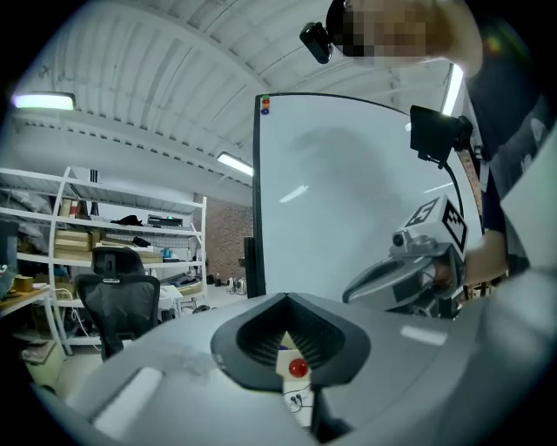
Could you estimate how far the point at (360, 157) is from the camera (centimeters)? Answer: It's roughly 33.1 centimeters from the lens.
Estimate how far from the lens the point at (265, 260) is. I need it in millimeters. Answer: Around 290 millimeters.
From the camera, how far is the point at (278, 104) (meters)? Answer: The point at (278, 104) sits about 0.376 meters away.
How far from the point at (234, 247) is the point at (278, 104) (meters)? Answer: 4.042 meters or so.
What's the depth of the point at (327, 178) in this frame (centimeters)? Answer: Roughly 32.1 centimeters from the viewpoint.
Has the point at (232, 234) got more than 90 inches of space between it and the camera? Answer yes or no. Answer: yes
